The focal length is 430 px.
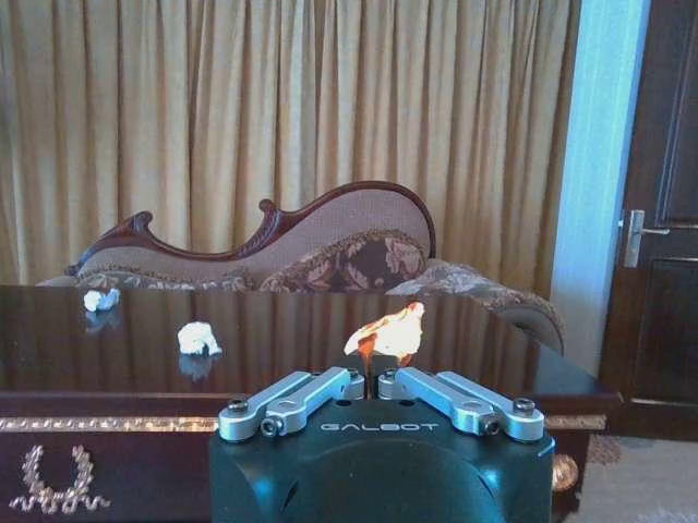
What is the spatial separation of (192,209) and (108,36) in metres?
1.02

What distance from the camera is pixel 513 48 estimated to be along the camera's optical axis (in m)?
2.54

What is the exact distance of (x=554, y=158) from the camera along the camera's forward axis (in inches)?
104.88

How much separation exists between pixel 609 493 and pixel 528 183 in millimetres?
1800

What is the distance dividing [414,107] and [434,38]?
409mm

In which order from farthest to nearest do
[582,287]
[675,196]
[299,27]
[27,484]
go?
[299,27]
[582,287]
[675,196]
[27,484]

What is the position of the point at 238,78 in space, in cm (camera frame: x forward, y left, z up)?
(239.1, 59.2, 104.1)

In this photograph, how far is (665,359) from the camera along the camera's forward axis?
6.004 feet

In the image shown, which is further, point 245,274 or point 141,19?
point 141,19

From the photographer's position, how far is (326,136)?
99.15 inches

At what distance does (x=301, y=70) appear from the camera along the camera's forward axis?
238.9cm

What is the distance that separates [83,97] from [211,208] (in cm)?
89.6

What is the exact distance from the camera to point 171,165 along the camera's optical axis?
2.42 meters

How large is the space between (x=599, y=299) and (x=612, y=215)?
0.38 meters

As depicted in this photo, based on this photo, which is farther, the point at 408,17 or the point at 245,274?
the point at 408,17

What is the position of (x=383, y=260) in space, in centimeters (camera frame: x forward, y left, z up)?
(178.6, -16.6, 1.1)

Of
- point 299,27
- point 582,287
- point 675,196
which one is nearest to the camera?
point 675,196

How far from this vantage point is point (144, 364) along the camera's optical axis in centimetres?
48.9

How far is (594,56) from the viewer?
2027mm

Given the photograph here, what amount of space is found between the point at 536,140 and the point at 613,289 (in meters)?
1.22

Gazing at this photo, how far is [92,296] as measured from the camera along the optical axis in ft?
2.19

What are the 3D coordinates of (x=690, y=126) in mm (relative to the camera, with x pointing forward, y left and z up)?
(1687, -1386, 545)

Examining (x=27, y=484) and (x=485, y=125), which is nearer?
(x=27, y=484)
